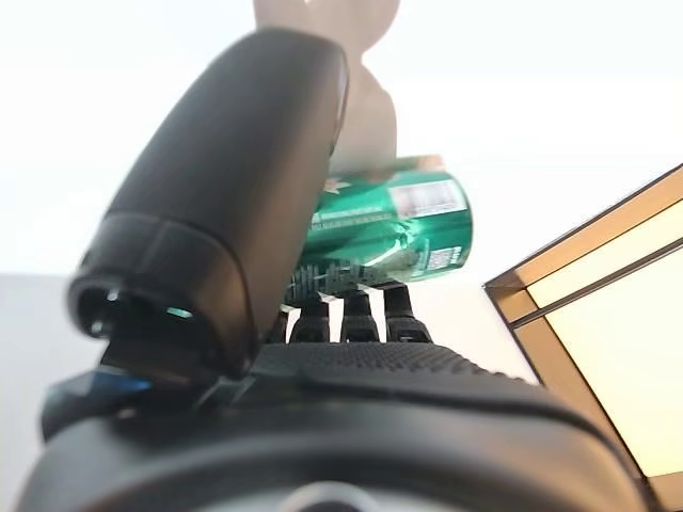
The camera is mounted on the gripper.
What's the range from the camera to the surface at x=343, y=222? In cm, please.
10.9 centimeters
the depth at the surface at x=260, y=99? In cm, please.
6.5 centimeters
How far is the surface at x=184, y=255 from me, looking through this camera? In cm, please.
4.7 centimeters
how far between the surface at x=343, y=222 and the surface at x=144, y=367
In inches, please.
2.9 inches
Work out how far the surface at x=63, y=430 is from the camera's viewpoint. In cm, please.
5.1 centimeters
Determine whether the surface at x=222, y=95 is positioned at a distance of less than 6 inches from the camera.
yep
